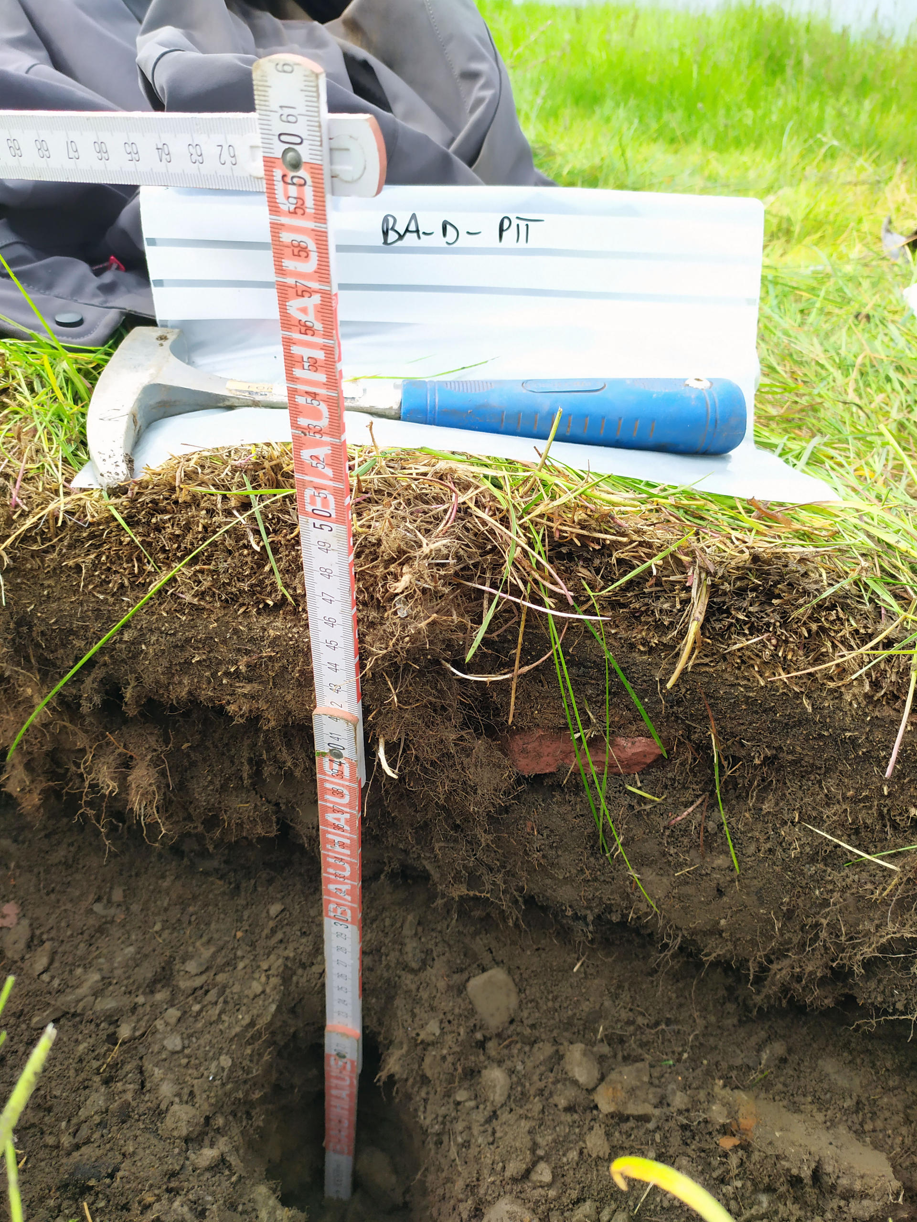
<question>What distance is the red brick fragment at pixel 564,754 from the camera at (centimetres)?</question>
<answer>41.5 centimetres</answer>
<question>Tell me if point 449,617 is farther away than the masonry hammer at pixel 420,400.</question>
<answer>No</answer>
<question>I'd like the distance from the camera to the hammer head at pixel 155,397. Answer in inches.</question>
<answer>17.2 inches</answer>
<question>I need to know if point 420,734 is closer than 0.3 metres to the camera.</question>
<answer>No</answer>
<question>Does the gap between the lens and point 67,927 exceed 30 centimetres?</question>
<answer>Yes</answer>
